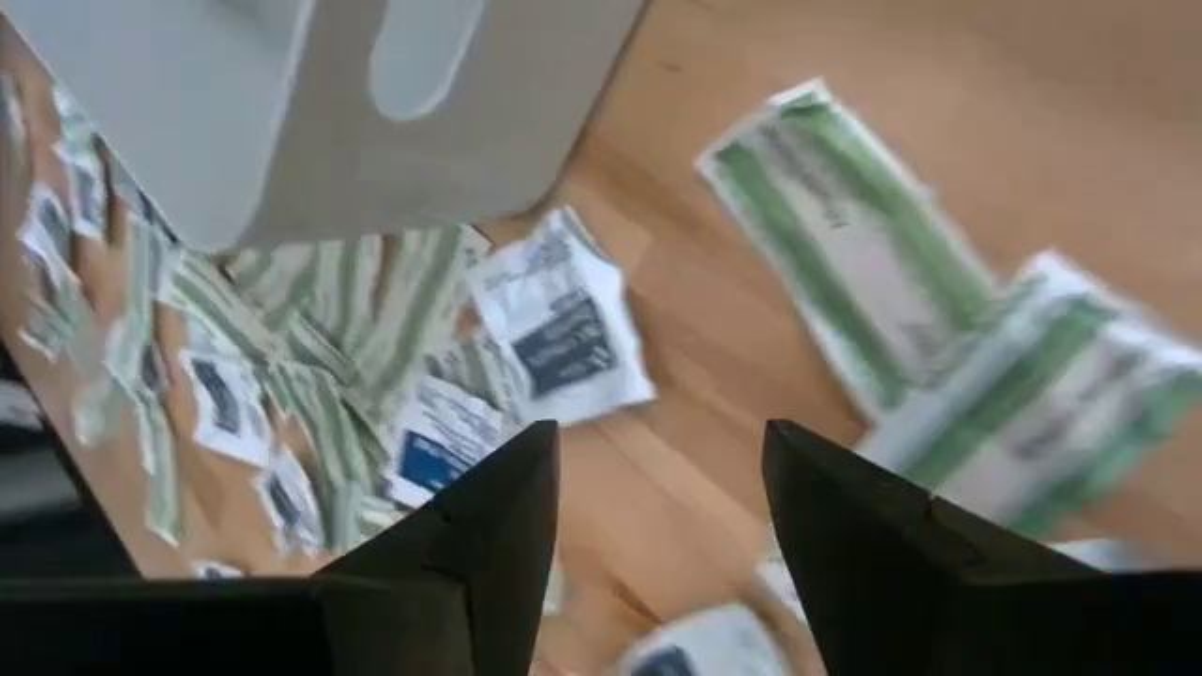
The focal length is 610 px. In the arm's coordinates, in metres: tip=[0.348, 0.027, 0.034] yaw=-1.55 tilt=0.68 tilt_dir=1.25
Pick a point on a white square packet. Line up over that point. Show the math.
White square packet: pixel (562, 338)
Spot straight below the gripper: (764, 399)
Gap right in the image ≈ -0.057 m
Gap up in the image ≈ 0.009 m
Image right, in the arm's axes = (cos(yaw), sin(yaw)) = (cos(-1.55), sin(-1.55)) = (0.021, -1.000)
Image up, in the arm's axes = (-sin(yaw), cos(yaw)) = (1.000, 0.021)
Move = gap right × image right + gap up × image up = -0.057 × (0.021, -1.000) + 0.009 × (1.000, 0.021) = (0.008, 0.057) m
New position = tip + move = (0.348, 0.027) + (0.008, 0.057) = (0.356, 0.084) m
Distance to move = √(0.008² + 0.057²) = 0.058 m
Lined up before the move (within 0.02 m)? 0.058 ≥ 0.02, so no
